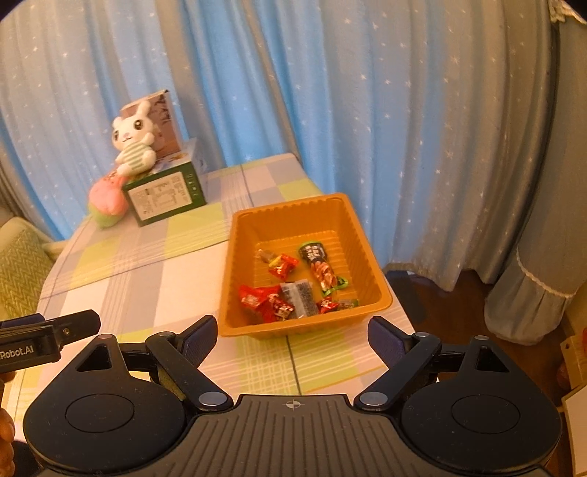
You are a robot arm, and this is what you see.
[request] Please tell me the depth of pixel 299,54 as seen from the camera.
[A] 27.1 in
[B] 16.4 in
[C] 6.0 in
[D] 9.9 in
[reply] A
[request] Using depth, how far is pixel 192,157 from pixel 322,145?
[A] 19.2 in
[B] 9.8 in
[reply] A
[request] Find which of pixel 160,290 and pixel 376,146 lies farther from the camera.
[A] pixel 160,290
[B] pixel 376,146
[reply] B
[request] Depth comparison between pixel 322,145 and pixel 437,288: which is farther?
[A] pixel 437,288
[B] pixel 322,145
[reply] A
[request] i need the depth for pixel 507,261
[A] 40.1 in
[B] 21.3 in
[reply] A
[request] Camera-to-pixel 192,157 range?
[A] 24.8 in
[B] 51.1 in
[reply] A
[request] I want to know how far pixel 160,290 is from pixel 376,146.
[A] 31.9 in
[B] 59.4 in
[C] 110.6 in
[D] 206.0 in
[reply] A
